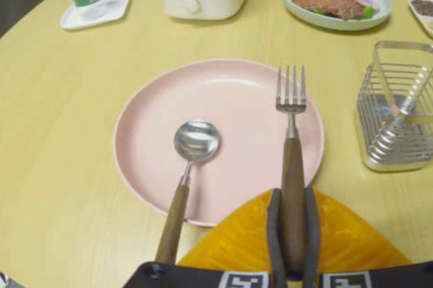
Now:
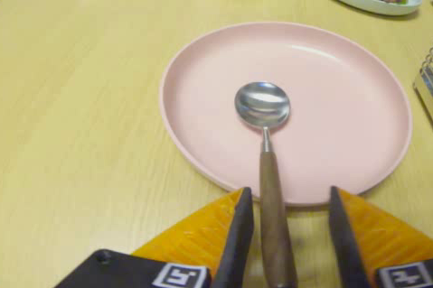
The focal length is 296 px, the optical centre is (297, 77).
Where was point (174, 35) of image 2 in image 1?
[140, 73]
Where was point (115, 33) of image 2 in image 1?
[94, 73]
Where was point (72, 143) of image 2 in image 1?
[64, 171]
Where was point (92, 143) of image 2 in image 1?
[77, 171]
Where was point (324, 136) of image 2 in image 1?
[246, 169]
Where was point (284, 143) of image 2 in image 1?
[211, 174]
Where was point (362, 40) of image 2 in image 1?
[314, 63]
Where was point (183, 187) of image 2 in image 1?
[135, 207]
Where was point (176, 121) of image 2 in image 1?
[129, 157]
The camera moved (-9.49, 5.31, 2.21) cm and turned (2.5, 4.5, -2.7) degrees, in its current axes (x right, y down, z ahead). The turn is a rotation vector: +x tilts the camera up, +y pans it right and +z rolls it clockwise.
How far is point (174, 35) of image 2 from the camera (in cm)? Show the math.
Same point in image 1: (140, 73)
Lens distortion: too large to triangulate
Depth ≈ 31.8 cm
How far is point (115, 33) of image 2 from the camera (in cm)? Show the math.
Same point in image 1: (94, 73)
Lens distortion: too large to triangulate
Depth ≈ 30.1 cm
